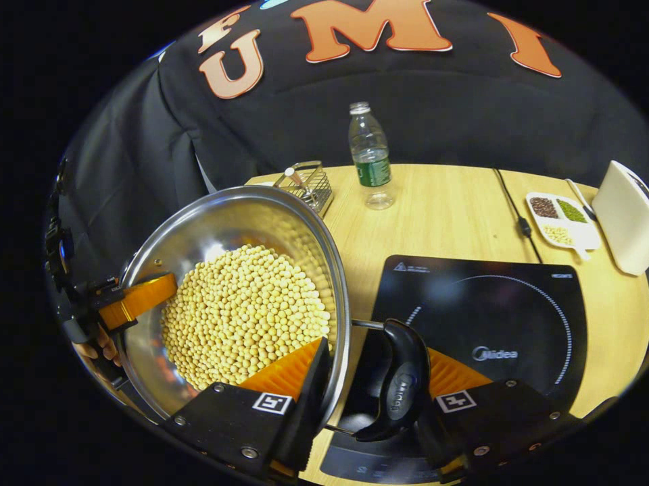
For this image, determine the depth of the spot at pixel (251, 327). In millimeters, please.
Maybe 166 mm.
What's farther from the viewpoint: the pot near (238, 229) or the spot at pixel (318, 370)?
I'd go with the pot near (238, 229).
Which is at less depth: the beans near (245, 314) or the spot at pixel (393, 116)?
The beans near (245, 314) is closest.
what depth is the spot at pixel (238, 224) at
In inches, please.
Close to 8.0 in.
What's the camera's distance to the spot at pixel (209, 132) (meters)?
It's about 0.549 m away.
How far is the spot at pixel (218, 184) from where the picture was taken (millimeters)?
Around 734 mm.
